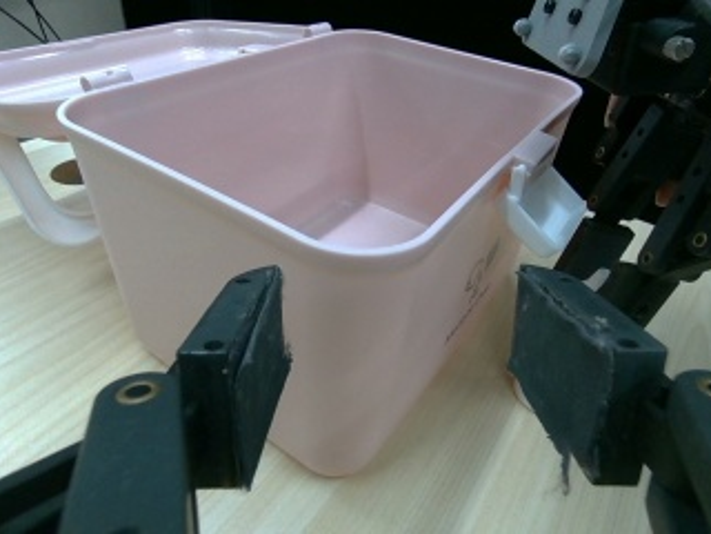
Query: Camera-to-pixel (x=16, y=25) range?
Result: 126.7 cm
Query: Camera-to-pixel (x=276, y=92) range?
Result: 28.2 cm
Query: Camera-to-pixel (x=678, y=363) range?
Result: 27.7 cm
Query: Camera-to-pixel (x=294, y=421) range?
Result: 18.8 cm
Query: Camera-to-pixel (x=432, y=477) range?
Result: 20.7 cm
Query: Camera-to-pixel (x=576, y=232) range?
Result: 22.2 cm
